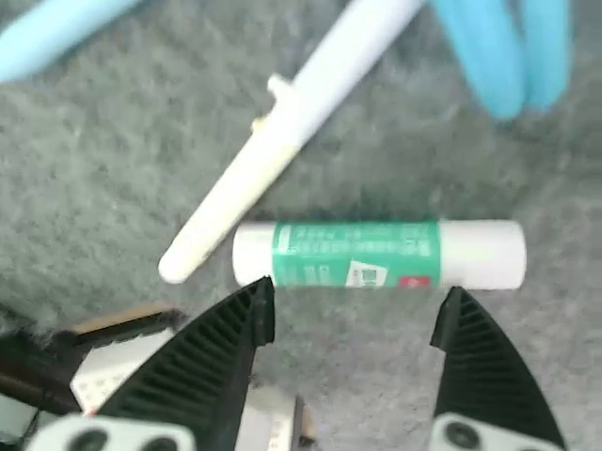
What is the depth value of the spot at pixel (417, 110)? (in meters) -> 0.119 meters
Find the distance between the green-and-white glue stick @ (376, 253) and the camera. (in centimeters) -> 13.6 centimeters
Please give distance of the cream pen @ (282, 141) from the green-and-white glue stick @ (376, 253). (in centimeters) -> 4.7 centimeters
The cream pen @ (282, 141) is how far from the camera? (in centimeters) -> 12.0 centimeters
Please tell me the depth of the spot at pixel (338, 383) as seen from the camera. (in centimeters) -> 20.0 centimeters
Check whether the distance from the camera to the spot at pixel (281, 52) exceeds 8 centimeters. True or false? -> true
